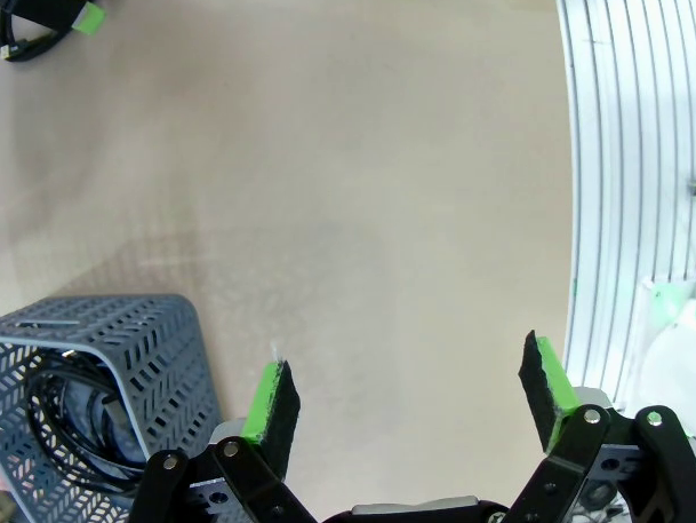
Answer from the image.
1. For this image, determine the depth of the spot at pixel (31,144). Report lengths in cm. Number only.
30.8
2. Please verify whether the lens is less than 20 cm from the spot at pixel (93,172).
No
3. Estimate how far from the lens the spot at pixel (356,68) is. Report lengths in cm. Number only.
27.3
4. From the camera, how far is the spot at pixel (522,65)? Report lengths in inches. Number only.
10.3
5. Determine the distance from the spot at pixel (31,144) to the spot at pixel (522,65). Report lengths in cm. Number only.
43.8
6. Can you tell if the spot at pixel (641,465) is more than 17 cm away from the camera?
No
